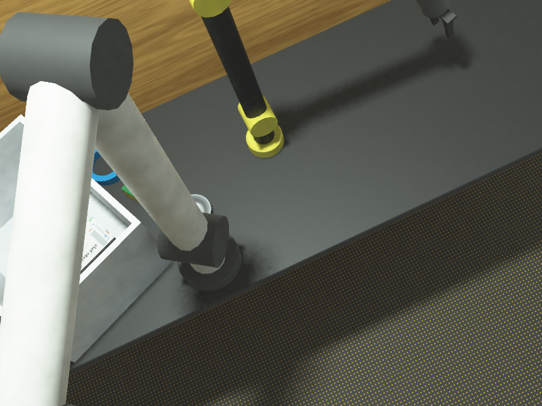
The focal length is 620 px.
[INFO] point column 75, row 69 distance to camera (meters): 0.67
[INFO] point column 131, row 353 depth estimate (meters): 1.99
[INFO] point column 246, row 118 camera range (meters): 1.34
[INFO] distance between point column 246, row 118 and point column 131, row 353 (meters): 1.02
[INFO] distance from camera to point column 519, row 223 (meters): 1.98
[INFO] point column 95, row 327 depth (from camera) (meters): 1.30
[INFO] point column 93, row 95 depth value (meters): 0.68
[INFO] sensor-to-point column 5, row 268 distance (meters): 1.43
